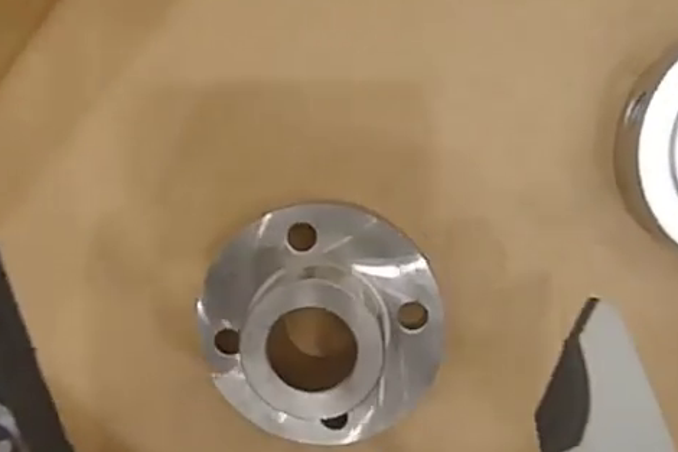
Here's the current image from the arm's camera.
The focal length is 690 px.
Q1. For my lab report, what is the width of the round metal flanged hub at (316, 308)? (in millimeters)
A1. 54 mm.

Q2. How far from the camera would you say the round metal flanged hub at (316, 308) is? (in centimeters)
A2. 15.7 cm.

